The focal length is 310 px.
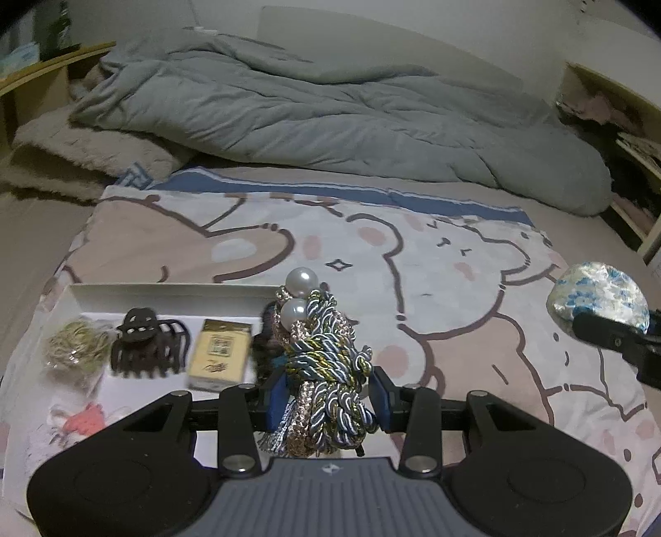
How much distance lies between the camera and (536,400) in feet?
1.10

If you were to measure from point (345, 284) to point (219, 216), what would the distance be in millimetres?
235

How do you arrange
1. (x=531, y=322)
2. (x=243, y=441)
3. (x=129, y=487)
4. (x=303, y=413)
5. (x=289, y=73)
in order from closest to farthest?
(x=129, y=487)
(x=243, y=441)
(x=303, y=413)
(x=531, y=322)
(x=289, y=73)

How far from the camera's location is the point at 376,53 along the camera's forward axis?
0.84 meters

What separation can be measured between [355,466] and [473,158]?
0.88 meters

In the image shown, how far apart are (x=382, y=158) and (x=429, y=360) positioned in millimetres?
522

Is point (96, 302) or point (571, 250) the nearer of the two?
point (96, 302)

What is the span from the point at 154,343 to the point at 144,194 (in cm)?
30.6

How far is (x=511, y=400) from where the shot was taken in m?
0.33

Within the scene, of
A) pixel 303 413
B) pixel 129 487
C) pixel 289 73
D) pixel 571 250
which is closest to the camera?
pixel 129 487

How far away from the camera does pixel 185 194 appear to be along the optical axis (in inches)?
17.93

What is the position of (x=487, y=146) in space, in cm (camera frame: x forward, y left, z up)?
(72.2, -45.4, 44.5)

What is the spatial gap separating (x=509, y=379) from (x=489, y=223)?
377 millimetres

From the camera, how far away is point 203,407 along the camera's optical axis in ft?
0.31

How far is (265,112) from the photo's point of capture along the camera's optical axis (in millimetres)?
574

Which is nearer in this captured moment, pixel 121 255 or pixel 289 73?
pixel 121 255

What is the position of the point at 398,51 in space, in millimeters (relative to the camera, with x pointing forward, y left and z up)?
(842, -255, 927)

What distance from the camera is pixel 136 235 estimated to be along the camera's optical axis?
0.40 metres

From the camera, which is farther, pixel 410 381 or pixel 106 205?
pixel 106 205

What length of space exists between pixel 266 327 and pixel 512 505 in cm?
26.1

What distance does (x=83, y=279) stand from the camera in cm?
32.1

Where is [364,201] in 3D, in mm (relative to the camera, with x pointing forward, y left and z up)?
(562, -66, 190)

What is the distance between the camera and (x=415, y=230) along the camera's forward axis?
524 millimetres
